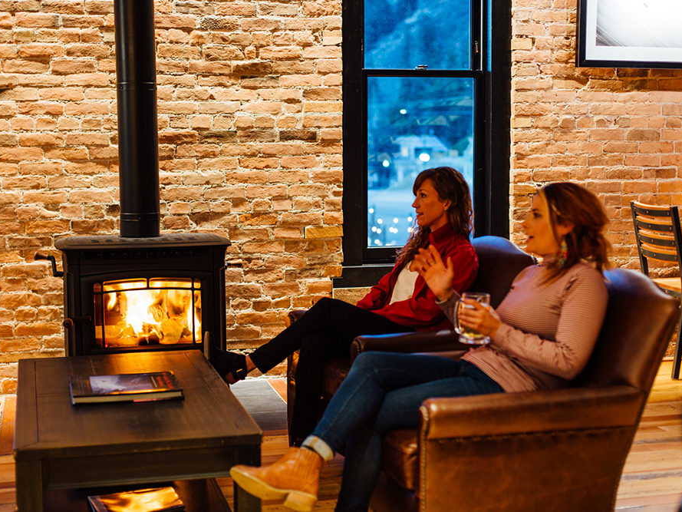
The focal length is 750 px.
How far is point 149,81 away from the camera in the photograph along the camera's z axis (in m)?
3.50

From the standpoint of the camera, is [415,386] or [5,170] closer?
[415,386]

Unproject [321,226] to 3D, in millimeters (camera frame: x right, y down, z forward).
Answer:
(-114, -170, 4284)

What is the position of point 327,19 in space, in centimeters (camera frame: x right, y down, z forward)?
(-7, -131, 417)

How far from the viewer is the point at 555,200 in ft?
7.29

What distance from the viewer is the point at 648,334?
2086 millimetres

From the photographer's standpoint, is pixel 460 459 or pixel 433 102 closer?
pixel 460 459

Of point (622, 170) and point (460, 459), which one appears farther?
point (622, 170)

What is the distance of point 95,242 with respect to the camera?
3395mm

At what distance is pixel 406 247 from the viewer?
10.7 feet

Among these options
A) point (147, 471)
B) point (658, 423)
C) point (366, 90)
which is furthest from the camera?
point (366, 90)

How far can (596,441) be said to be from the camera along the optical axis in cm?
213

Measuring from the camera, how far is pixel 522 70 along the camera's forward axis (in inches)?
175

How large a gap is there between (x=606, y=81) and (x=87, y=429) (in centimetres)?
373

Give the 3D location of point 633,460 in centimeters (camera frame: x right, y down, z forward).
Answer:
(118, 82, 305)

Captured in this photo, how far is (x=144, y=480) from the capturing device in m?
1.96

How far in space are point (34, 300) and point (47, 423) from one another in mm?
2095

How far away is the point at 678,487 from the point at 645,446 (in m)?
0.45

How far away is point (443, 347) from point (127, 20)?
6.70 feet

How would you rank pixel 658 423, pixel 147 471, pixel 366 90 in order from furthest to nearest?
pixel 366 90
pixel 658 423
pixel 147 471

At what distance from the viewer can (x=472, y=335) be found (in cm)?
215

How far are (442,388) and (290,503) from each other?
57 cm

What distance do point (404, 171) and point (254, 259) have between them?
105 centimetres
